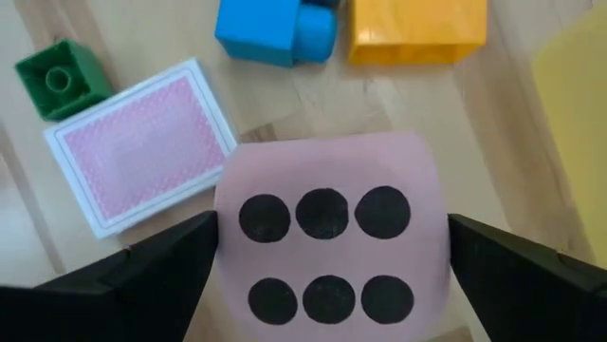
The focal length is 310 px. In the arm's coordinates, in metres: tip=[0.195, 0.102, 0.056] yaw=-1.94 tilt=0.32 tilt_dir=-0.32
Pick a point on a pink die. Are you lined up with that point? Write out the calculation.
Pink die: pixel (334, 250)
Going straight down, the gripper lands at: (333, 225)
Offset right in the picture ≈ 0.000 m
Offset up in the picture ≈ -0.006 m
Picture right, in the arm's axes = (cos(yaw), sin(yaw)) = (cos(-1.94), sin(-1.94)) = (-0.361, -0.933)
Picture up, in the arm's axes = (-sin(yaw), cos(yaw)) = (0.933, -0.361)
Move = offset right × picture right + offset up × picture up = 0.000 × (-0.361, -0.933) + (-0.006) × (0.933, -0.361) = (-0.006, 0.002) m
Target = tip + move = (0.195, 0.102) + (-0.006, 0.002) = (0.189, 0.104) m
Length of the move = √((-0.006)² + 0.002²) = 0.006 m
Lined up (within 0.02 m)? 0.006 < 0.02, so yes
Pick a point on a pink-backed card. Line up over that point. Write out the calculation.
Pink-backed card: pixel (142, 148)
Going straight down, the gripper lands at: (333, 225)
Offset right in the picture ≈ -0.095 m
Offset up in the picture ≈ 0.029 m
Picture right, in the arm's axes = (cos(yaw), sin(yaw)) = (cos(-1.94), sin(-1.94)) = (-0.361, -0.933)
Picture up, in the arm's axes = (-sin(yaw), cos(yaw)) = (0.933, -0.361)
Move = offset right × picture right + offset up × picture up = -0.095 × (-0.361, -0.933) + 0.029 × (0.933, -0.361) = (0.061, 0.078) m
Target = tip + move = (0.195, 0.102) + (0.061, 0.078) = (0.256, 0.180) m
Length of the move = √(0.061² + 0.078²) = 0.099 m
Lined up before moving (within 0.02 m)? 0.099 ≥ 0.02, so no
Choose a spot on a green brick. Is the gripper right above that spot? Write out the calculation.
Green brick: pixel (64, 80)
Going straight down, the gripper lands at: (333, 225)
Offset right in the picture ≈ -0.137 m
Offset up in the picture ≈ 0.064 m
Picture right, in the arm's axes = (cos(yaw), sin(yaw)) = (cos(-1.94), sin(-1.94)) = (-0.361, -0.933)
Picture up, in the arm's axes = (-sin(yaw), cos(yaw)) = (0.933, -0.361)
Move = offset right × picture right + offset up × picture up = -0.137 × (-0.361, -0.933) + 0.064 × (0.933, -0.361) = (0.109, 0.105) m
Target = tip + move = (0.195, 0.102) + (0.109, 0.105) = (0.304, 0.207) m
Length of the move = √(0.109² + 0.105²) = 0.151 m
Lined up (within 0.02 m)? 0.151 ≥ 0.02, so no
